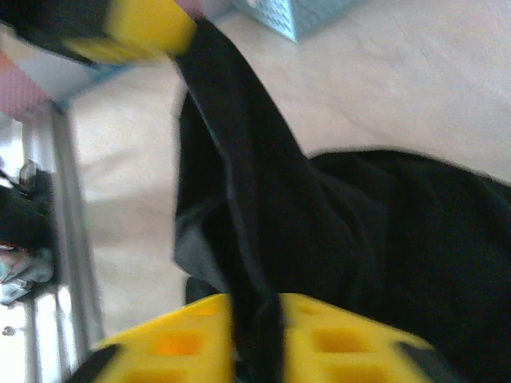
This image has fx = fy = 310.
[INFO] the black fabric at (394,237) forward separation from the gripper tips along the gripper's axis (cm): 13
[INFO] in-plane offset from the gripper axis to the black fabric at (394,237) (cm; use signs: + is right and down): 11, 6
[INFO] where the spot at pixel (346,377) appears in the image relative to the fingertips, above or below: below
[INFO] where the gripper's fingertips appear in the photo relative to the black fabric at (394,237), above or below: below
